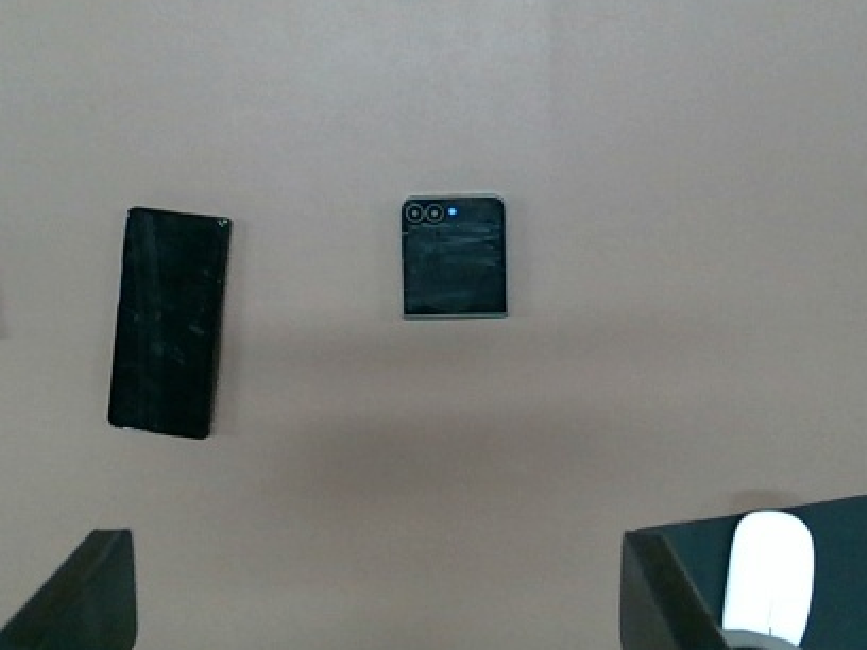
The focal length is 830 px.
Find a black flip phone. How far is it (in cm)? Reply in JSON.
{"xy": [451, 232], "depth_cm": 56.5}
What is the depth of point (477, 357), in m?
0.578
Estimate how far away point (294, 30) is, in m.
0.551
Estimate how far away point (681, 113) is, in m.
0.555
